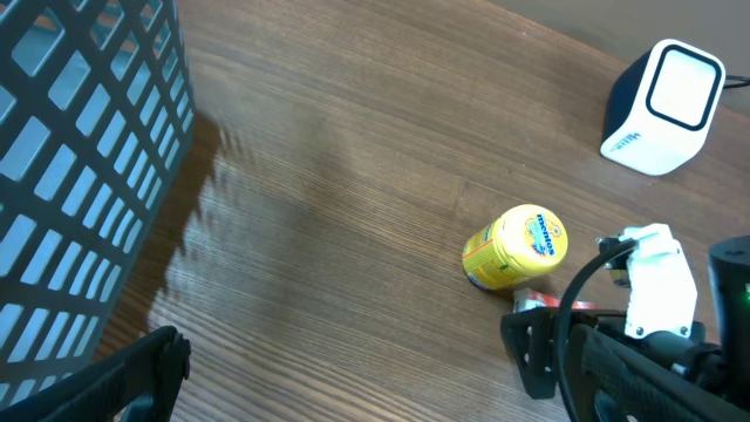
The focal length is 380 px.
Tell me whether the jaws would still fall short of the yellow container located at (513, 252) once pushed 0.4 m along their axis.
No.
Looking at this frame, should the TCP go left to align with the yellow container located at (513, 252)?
No.
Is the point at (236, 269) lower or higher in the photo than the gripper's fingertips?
Higher.
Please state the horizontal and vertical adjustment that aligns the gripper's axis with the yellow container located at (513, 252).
0.105 m right / 0.081 m down.
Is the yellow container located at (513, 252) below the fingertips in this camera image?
No.
